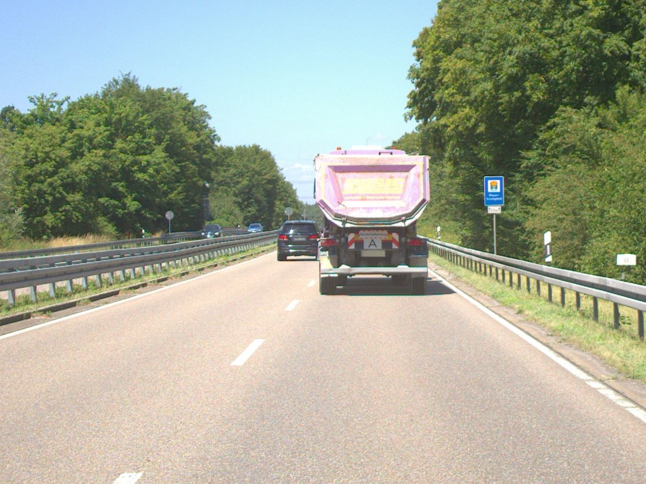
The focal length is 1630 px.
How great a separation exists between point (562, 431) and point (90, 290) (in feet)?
82.4

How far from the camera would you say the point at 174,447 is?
1115 centimetres

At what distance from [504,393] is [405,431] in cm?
286

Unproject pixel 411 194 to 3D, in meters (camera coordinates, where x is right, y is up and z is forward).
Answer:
(1.89, 1.00, 34.74)

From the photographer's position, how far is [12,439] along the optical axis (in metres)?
11.7

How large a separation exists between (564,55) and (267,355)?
31.6 m

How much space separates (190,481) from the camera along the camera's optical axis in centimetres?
969

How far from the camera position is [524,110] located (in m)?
54.0

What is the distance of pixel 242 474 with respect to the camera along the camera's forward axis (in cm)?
995

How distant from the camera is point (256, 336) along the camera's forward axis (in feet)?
73.4

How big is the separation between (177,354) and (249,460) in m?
8.86

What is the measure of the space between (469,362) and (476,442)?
22.5ft

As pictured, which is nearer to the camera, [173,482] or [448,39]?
[173,482]

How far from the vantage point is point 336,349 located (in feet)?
65.6

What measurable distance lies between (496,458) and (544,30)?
40.8 meters

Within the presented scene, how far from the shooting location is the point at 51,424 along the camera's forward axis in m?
12.5

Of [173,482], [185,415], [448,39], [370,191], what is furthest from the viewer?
[448,39]

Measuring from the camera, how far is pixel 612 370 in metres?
17.1

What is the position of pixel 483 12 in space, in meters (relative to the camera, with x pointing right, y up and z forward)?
(5.90, 8.40, 59.64)

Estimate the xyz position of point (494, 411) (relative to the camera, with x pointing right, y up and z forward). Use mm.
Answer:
(1410, -1383, 13370)

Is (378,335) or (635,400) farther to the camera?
(378,335)

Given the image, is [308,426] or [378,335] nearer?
[308,426]

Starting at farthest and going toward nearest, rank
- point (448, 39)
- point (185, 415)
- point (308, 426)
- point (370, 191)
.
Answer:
point (448, 39), point (370, 191), point (185, 415), point (308, 426)
